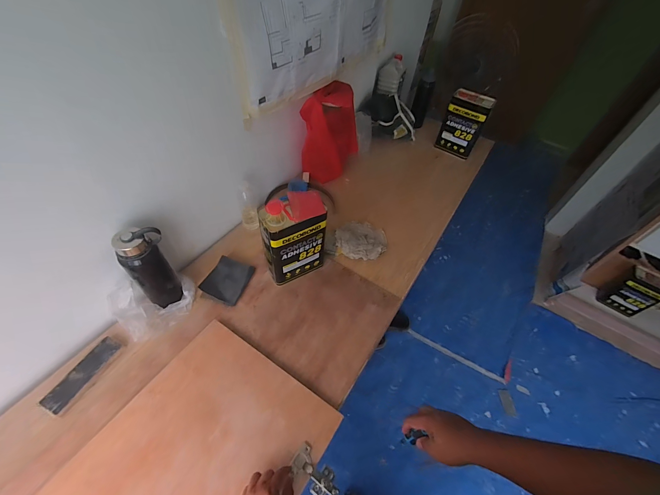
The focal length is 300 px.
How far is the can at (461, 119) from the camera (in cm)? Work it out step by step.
Endpoints: (477, 92), (448, 153)
Real span ≈ 29.5 cm
Span in the image = √((477 - 448)² + (153 - 92)²) = 68 px
Depth = focal length · real span / span in the image = 300 · 29.5 / 68 = 130.1 cm
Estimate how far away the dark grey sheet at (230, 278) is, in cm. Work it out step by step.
Endpoints: (236, 260), (214, 298)
Real span ≈ 13.2 cm
Span in the image = √((236 - 214)² + (298 - 260)²) = 44 px
Depth = focal length · real span / span in the image = 300 · 13.2 / 44 = 90.0 cm
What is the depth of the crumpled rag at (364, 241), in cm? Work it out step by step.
Endpoints: (335, 241), (387, 241)
Real span ≈ 17.8 cm
Span in the image = 387 - 335 = 52 px
Depth = focal length · real span / span in the image = 300 · 17.8 / 52 = 102.7 cm
